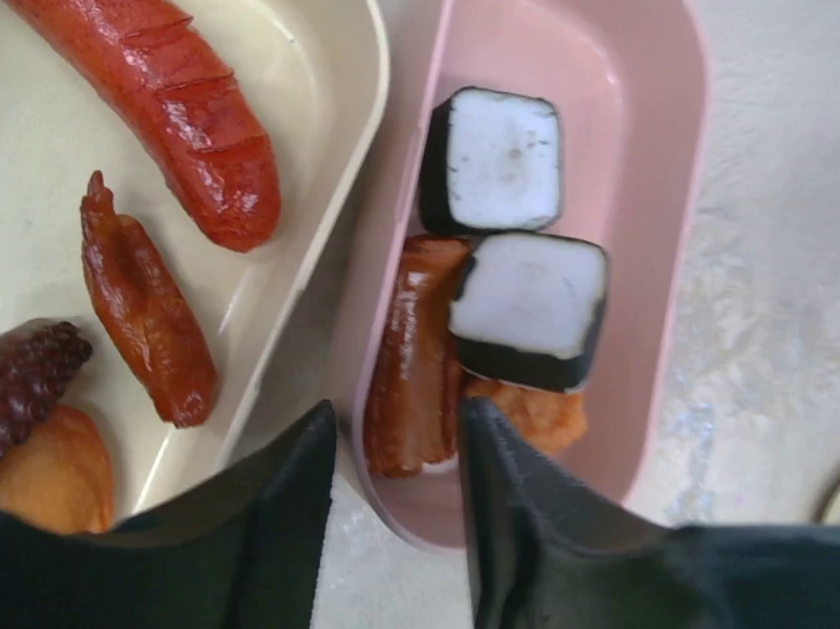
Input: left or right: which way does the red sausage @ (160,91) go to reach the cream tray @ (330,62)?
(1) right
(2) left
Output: 1
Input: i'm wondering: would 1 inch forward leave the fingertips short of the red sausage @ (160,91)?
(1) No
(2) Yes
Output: 2
